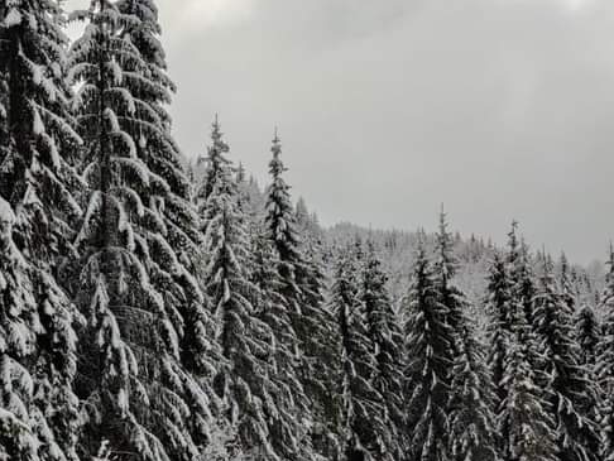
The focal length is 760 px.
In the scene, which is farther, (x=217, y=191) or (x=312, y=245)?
(x=312, y=245)

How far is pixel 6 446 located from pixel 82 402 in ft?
7.99

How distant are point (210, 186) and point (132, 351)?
40.3 ft

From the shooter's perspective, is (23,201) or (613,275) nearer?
(23,201)

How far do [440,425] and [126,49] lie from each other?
27.4m

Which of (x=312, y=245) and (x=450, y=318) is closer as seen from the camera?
(x=450, y=318)

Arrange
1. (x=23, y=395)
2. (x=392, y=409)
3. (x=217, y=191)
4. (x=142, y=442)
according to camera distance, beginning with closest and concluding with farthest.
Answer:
1. (x=23, y=395)
2. (x=142, y=442)
3. (x=217, y=191)
4. (x=392, y=409)

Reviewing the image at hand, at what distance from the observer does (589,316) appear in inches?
2014

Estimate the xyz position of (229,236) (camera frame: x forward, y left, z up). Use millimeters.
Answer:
(27980, 2893, -270)

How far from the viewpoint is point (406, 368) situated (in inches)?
1689

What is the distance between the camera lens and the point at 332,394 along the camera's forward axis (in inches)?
1300

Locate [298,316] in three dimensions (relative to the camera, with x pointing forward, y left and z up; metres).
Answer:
(33.29, 0.40, -3.81)

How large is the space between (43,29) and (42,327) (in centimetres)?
749

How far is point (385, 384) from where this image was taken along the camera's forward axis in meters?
40.2

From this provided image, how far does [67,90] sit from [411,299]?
86.1 ft

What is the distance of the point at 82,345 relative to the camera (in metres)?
18.6

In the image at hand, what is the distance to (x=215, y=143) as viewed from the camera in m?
29.3

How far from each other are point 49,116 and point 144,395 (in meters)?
7.05

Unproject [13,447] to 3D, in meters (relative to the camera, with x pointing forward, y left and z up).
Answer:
(14.83, 6.11, -4.49)

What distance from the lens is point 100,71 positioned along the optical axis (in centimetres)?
2112

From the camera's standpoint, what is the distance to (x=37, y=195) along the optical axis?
17.4 m

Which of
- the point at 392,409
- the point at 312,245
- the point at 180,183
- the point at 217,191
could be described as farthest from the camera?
the point at 312,245

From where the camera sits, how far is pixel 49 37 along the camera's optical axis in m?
18.8
